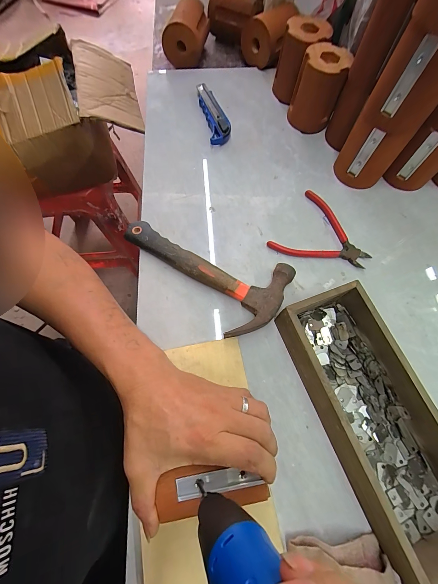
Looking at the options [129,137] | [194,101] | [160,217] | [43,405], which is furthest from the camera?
[129,137]

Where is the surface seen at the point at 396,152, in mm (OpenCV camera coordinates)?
(262, -205, 384)

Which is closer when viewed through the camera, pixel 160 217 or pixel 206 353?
pixel 206 353

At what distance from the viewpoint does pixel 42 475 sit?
0.194 metres

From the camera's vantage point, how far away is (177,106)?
20.27 inches

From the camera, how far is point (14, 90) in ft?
1.920

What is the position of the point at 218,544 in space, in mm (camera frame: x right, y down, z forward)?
(0, 136, 140)

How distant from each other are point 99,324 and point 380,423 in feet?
1.098

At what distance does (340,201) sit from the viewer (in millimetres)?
429

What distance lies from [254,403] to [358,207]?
35.9 centimetres

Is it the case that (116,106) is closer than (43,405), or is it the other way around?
(43,405)

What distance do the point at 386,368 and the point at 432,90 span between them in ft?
1.098

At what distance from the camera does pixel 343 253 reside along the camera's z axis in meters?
0.391

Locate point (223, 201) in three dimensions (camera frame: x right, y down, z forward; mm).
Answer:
(8, -149, 429)

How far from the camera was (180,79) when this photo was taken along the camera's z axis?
0.539 metres

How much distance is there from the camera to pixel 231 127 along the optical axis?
18.66 inches

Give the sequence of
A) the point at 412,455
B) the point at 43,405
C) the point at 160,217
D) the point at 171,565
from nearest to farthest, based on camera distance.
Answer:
the point at 43,405 → the point at 171,565 → the point at 412,455 → the point at 160,217

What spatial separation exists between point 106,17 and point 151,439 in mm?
2728

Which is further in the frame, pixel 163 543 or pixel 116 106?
pixel 116 106

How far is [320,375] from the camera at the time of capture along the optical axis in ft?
0.913

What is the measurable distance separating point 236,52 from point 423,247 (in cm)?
56.9

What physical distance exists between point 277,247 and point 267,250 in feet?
0.051

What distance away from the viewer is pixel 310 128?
1.592ft
